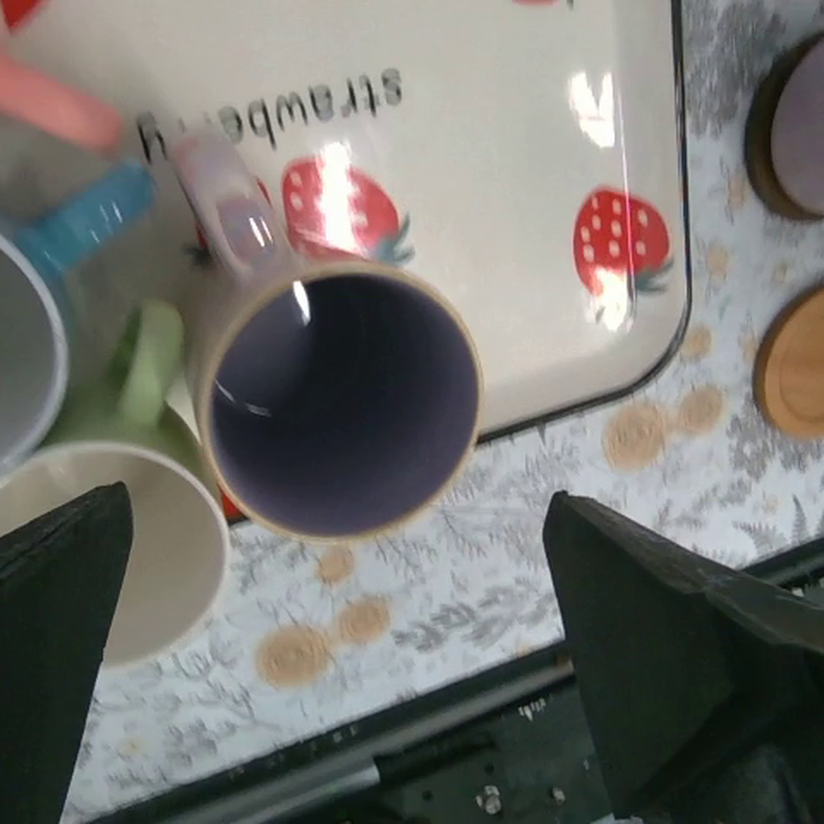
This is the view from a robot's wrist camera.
The arm's lateral step to align the jaws with the strawberry-print tray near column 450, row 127 is 44 mm right.
Lining my fingers up with the purple-lined cup near column 333, row 373 takes a sideways move of 5 mm left.
Along the gripper's pointing direction, the strawberry-print tray lies ahead of the fingertips by 215 mm.
